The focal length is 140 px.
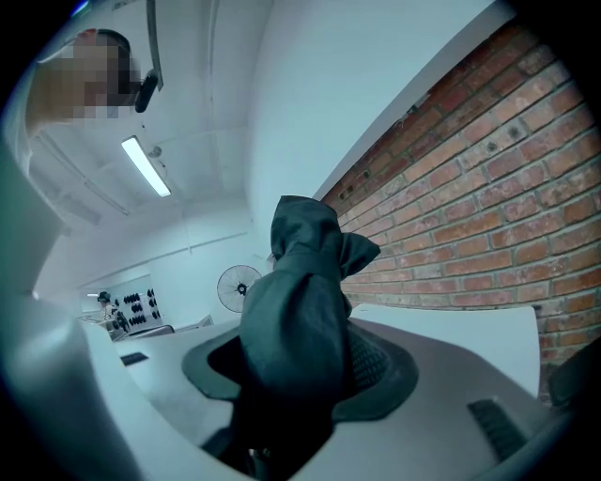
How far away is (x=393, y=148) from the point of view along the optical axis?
41.0cm

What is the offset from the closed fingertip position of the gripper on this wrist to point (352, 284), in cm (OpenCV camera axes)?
(33.1, 20.2, 72.4)

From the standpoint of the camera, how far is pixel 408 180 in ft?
1.327

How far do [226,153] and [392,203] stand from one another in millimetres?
2436

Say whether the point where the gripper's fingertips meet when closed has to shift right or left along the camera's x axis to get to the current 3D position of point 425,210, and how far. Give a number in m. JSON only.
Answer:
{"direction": "right", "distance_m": 0.430}

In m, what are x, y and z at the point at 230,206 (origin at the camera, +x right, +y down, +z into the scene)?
(-1.498, -0.791, 2.816)

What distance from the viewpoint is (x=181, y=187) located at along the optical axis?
2101 millimetres

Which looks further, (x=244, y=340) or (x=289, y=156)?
(x=289, y=156)

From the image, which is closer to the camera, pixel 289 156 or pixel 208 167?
pixel 289 156

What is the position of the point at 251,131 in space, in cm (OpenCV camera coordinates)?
(-62.3, -142.1, 147.1)

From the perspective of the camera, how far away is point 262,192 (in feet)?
5.381

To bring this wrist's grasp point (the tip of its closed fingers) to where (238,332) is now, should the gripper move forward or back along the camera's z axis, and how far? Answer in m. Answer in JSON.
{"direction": "back", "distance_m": 0.030}

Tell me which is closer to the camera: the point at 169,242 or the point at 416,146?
the point at 416,146

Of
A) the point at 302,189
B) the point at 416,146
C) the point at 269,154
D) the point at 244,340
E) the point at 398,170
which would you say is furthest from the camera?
the point at 269,154

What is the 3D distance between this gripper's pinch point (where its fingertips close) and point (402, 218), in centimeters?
55.7

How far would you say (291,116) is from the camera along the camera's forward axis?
67.8cm

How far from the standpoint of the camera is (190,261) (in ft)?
7.541

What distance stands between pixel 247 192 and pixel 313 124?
2.371 m

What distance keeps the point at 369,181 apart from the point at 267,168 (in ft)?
3.442

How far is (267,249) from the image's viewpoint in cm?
230.0

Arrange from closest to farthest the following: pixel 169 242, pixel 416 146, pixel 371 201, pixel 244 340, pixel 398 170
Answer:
1. pixel 244 340
2. pixel 416 146
3. pixel 398 170
4. pixel 371 201
5. pixel 169 242

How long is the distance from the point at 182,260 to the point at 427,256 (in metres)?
3.285

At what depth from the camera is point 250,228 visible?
2.849m

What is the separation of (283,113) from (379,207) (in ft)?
2.823

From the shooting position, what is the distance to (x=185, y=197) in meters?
2.382

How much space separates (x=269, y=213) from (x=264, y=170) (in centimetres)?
47.5

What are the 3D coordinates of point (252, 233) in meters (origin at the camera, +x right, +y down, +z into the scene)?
(-0.995, -0.197, 2.837)
